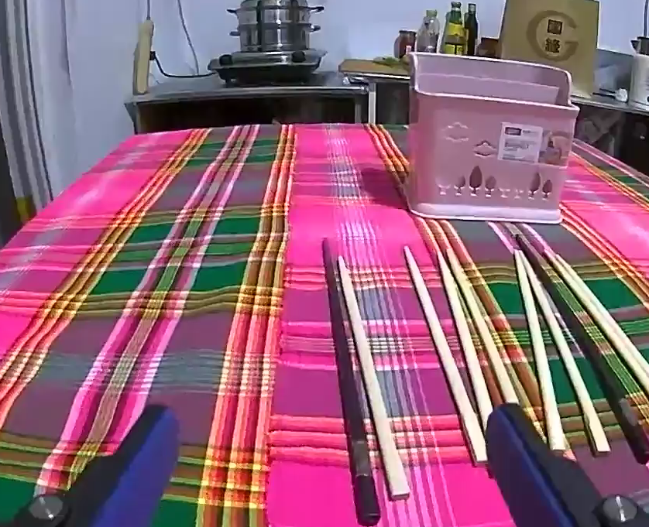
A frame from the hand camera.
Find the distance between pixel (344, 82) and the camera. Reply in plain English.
Its depth is about 51.9 inches.
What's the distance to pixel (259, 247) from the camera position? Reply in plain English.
The depth is 14.0 inches.
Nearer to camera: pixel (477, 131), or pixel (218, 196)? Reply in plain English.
Pixel (477, 131) is closest.
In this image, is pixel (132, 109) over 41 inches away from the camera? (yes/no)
Yes.
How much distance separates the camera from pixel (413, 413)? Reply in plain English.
About 8.2 inches from the camera.
